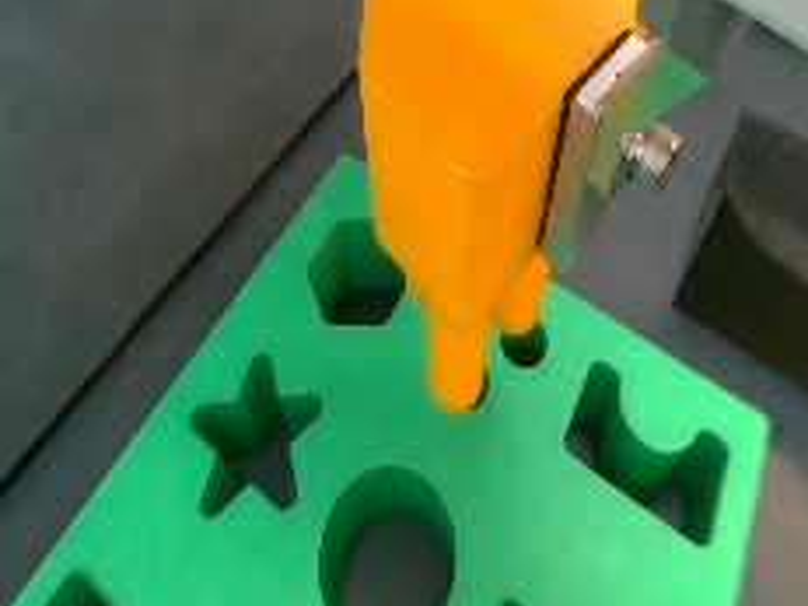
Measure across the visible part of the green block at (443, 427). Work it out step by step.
True size ~ 26.5 cm
Edges: (145, 427), (764, 427)
Size in pixels = 764 - 145 = 619 px
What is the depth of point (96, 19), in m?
0.29
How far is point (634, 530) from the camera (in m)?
0.21
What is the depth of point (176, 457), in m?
0.23
